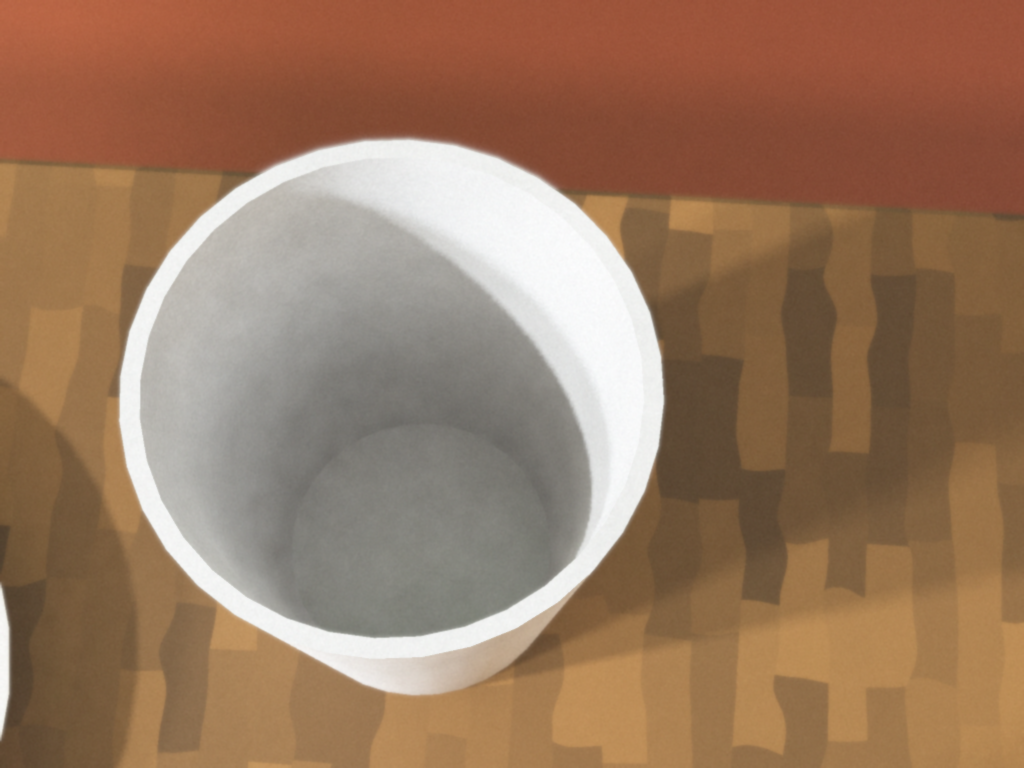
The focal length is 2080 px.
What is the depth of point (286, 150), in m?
1.16
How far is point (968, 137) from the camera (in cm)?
116.2
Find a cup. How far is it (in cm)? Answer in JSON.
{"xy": [393, 407], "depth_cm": 41.4}
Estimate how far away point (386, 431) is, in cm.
42.2
